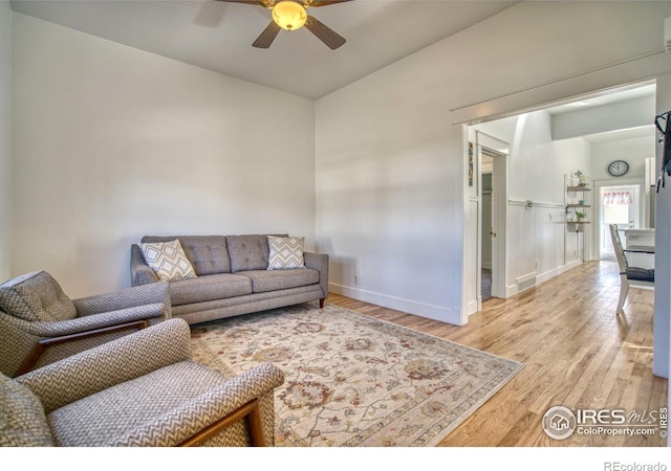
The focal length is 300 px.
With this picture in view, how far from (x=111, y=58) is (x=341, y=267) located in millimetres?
3615

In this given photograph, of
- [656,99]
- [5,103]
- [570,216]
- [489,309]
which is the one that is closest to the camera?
[656,99]

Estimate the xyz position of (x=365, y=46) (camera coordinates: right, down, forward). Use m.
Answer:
(0.32, -2.04, 3.25)

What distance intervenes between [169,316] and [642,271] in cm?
454

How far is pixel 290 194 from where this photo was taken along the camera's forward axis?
460 cm

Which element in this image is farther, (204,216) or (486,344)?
(204,216)

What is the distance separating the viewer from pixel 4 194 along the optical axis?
2.57 m

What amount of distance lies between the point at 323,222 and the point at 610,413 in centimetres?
373

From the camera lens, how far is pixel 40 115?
2834 millimetres

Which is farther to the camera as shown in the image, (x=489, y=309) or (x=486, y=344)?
(x=489, y=309)

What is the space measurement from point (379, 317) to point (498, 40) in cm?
295

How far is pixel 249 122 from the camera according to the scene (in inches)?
163

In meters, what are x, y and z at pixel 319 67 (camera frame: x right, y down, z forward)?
(-0.20, -2.09, 3.74)

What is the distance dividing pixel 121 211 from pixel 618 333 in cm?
510

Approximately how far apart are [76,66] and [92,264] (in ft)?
6.51

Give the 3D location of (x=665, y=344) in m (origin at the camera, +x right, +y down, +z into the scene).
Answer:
(2.17, 0.72, 1.98)

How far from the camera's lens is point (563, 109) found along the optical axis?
5.25 m

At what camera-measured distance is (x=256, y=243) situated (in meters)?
3.86

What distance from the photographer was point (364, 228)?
409 centimetres

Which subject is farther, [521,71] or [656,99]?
[521,71]

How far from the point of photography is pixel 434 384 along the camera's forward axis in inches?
76.7

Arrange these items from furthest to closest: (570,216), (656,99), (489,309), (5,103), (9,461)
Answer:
(570,216)
(489,309)
(5,103)
(656,99)
(9,461)

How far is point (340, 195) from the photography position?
14.6 ft
